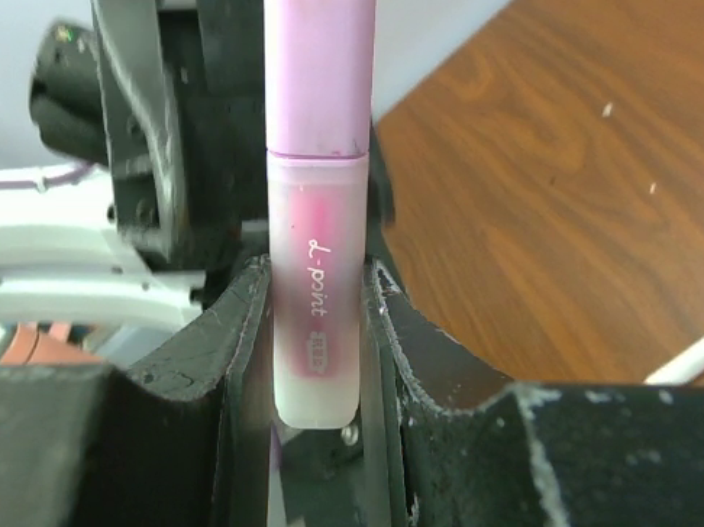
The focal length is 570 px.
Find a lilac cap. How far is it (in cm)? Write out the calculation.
Pixel: (319, 5)
Edges: (265, 60), (373, 60)
Apparent size = 373 - 265 = 108 px
True size ≈ 2.2 cm
Depth = focal length * true size / apparent size = 570 * 2.2 / 108 = 11.6 cm
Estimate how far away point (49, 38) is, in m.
0.27
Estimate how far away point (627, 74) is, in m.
0.45
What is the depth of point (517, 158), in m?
0.48
